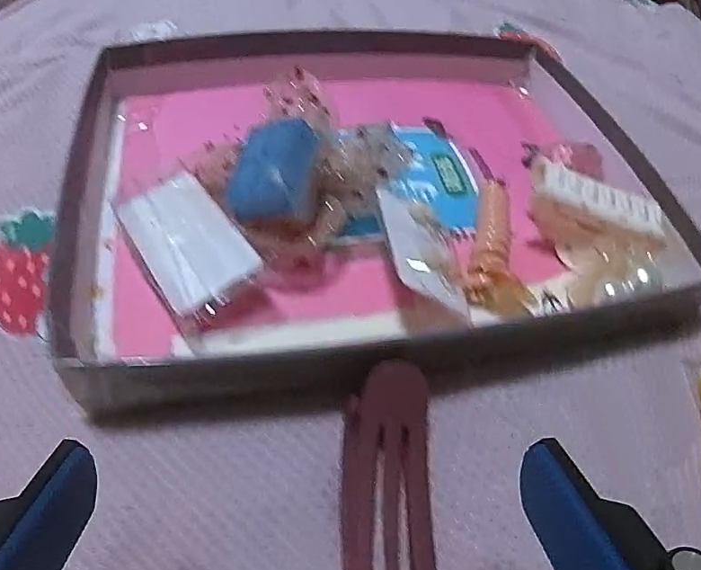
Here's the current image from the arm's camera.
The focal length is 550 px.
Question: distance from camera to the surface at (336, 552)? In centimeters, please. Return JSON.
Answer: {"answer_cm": 16.9}

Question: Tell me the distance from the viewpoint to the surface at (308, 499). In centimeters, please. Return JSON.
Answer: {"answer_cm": 18.0}

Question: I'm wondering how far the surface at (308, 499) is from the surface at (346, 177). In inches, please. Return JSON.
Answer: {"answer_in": 5.4}

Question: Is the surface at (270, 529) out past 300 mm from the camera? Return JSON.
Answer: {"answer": false}

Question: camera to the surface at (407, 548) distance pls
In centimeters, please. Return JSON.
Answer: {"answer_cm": 17.3}

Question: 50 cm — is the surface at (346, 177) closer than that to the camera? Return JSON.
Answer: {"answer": true}

